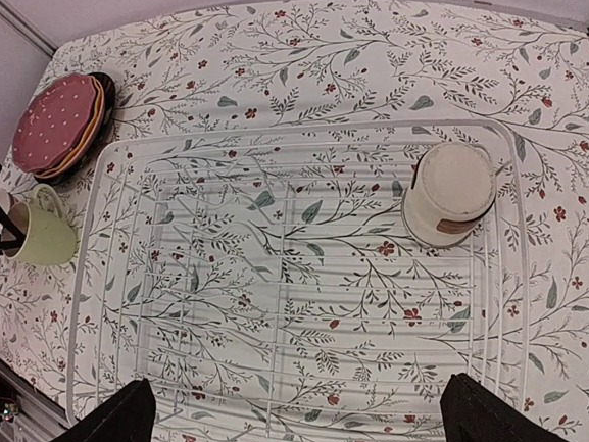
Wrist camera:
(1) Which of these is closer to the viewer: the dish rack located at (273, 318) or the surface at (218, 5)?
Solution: Looks like the dish rack located at (273, 318).
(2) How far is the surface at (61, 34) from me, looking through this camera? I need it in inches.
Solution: It's 25 inches away.
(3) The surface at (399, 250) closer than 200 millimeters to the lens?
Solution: No.
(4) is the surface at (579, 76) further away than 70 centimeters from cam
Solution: No.
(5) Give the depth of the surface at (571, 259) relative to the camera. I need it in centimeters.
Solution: 30 centimeters from the camera.
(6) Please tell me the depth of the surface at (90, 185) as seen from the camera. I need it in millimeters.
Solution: Around 480 millimeters.
